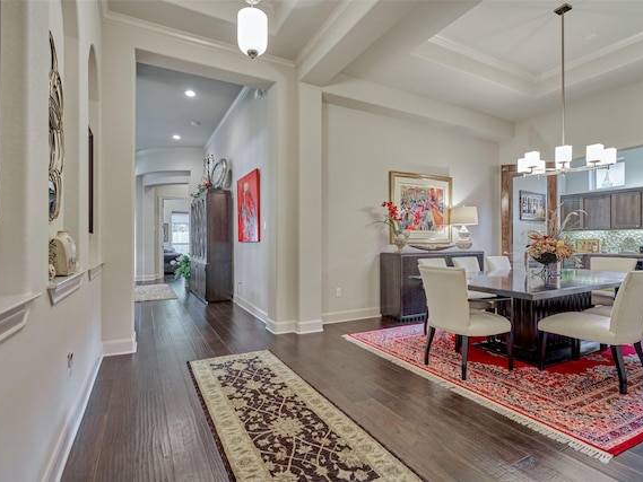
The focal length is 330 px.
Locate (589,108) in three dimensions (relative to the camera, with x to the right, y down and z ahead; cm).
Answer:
(395, -196, 504)

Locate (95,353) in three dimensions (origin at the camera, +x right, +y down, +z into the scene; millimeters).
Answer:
(-1832, 915, 2621)

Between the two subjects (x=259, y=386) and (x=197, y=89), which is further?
(x=197, y=89)

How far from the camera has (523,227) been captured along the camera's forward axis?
6.28 meters

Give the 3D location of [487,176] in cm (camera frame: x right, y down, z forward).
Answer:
(300, -117, 611)

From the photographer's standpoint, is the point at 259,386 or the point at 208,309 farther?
the point at 208,309

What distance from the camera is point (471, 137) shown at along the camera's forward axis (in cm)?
586

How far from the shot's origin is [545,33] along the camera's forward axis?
375 centimetres

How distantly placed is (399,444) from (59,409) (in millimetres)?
1702

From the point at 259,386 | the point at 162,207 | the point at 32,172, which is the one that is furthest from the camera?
the point at 162,207

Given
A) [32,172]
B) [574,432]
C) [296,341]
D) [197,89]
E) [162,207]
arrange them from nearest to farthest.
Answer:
[32,172]
[574,432]
[296,341]
[197,89]
[162,207]

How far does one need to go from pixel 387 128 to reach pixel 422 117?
545 millimetres

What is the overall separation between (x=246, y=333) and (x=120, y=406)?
5.77 ft

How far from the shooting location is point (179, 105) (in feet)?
17.9

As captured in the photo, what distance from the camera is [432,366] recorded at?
284cm

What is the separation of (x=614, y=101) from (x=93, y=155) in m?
6.51

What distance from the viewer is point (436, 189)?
5.42 meters

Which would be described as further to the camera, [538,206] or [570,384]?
[538,206]

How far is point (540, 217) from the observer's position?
6.38m

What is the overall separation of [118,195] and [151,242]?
273 inches

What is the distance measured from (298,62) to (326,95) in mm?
522

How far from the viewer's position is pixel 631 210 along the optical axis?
22.5 ft

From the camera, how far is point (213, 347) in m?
3.30
